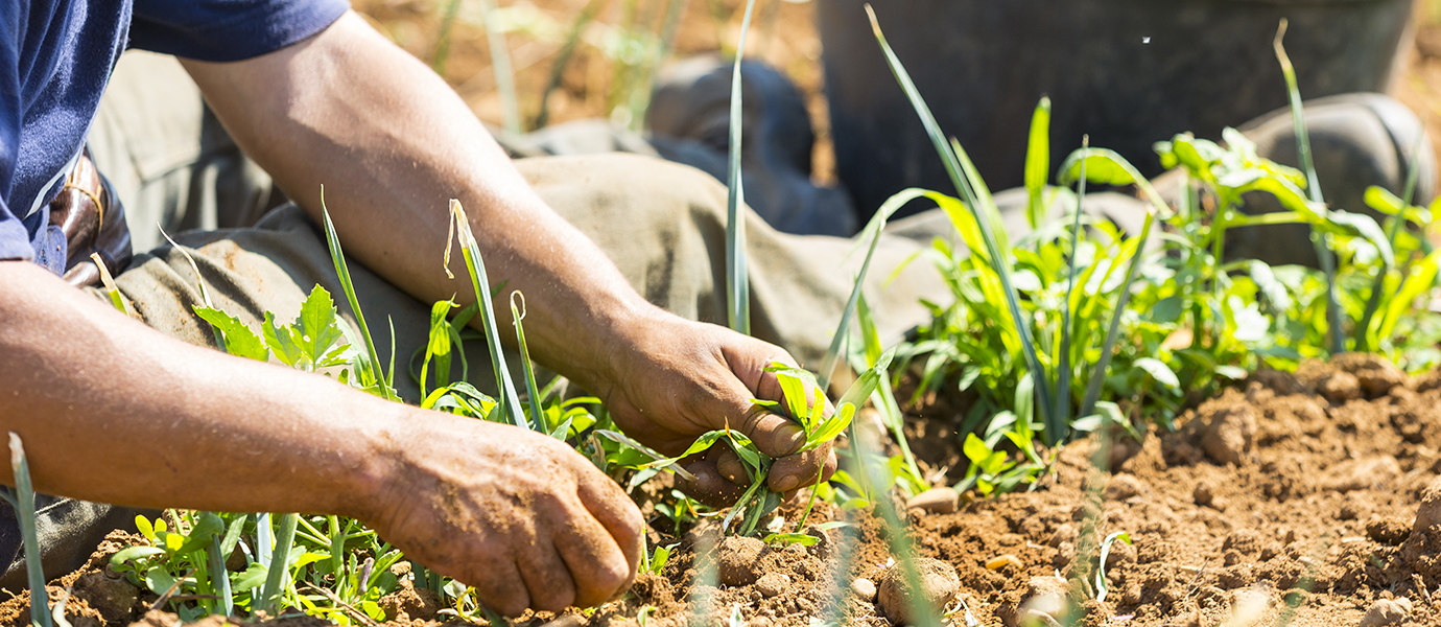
1. The black rubber boot at (762, 141) to the grass blade at (1310, 188), how far? A rough figure will do. Tell me briefly.
roughly 50 cm
2. What's the z-distance of the grass blade at (1310, 188) from the camera? A rough figure will do. Tell me briefly.
Looks like 81 cm.
3. Of the black rubber boot at (762, 141) and the long narrow leaf at (983, 221), which sits deeper in the scene? Tell me briefly.
The farther one is the black rubber boot.
4. What depth would a depth sensor at the camera report for point (733, 415)? A rough figure will do. Tell me briefly.
Point (733, 415) sits about 60 cm away.
5. Find the depth of point (969, 22). A rough figure will do. Tell me briefly.
108 cm, roughly.
6. If I'm looking through this camera, how far away is point (591, 284)? A rough figure will do. Tell me briefly.
65 cm from the camera.
7. What's the z-distance of point (62, 110) from the camera? A rough figure will do. Tell me briefly.
The depth is 60 cm.
